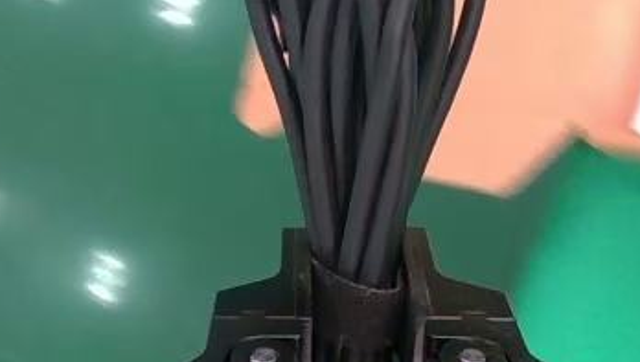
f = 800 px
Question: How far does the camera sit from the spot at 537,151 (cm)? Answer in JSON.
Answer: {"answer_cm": 39.6}

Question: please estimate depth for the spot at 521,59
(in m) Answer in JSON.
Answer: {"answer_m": 0.410}

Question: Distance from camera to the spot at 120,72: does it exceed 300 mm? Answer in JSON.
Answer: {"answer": true}

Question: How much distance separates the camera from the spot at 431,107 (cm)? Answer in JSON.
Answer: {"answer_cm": 14.5}

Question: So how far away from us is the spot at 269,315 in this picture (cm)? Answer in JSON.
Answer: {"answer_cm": 13.6}

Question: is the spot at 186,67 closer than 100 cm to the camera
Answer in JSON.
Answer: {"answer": true}

